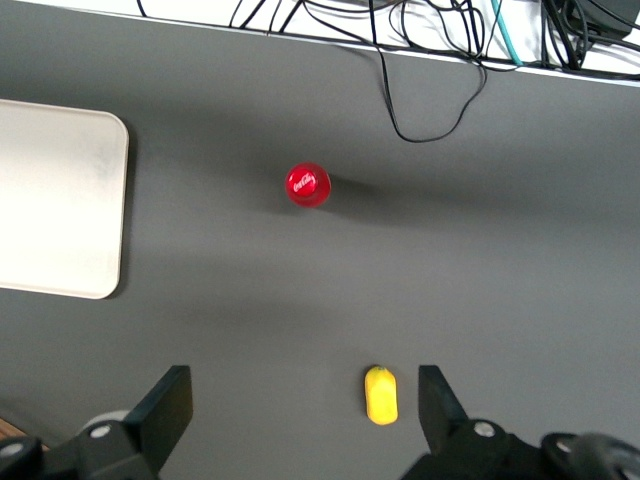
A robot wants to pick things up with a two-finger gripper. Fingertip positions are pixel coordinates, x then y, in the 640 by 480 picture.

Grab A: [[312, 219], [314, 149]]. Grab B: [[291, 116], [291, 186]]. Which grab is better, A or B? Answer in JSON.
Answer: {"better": "A", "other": "finger_hits_object"}

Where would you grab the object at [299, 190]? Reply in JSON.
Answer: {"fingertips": [[270, 185], [336, 184]]}

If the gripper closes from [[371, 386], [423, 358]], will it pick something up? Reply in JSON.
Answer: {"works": false, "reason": "finger_hits_object"}

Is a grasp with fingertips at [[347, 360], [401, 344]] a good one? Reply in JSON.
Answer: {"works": false, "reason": "misses"}

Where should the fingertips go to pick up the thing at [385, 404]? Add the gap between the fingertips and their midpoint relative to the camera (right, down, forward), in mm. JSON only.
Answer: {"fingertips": [[358, 392], [400, 390]], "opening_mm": 61, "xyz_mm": [79, 219, 557]}

